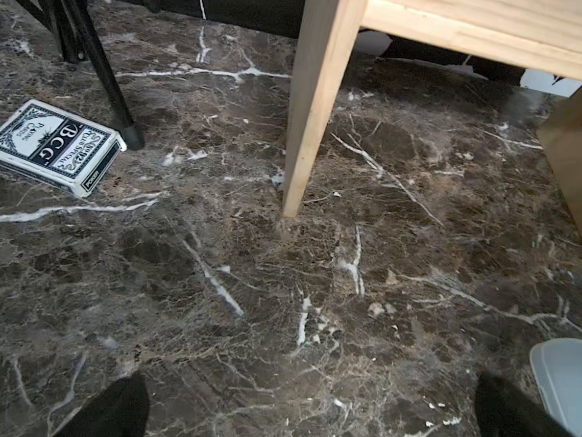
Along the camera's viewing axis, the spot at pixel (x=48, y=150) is 311 millimetres out.
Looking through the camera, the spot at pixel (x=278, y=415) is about 258 millimetres away.
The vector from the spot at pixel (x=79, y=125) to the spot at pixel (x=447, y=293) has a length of 392 millimetres.
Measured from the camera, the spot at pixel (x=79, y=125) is 328 millimetres away.
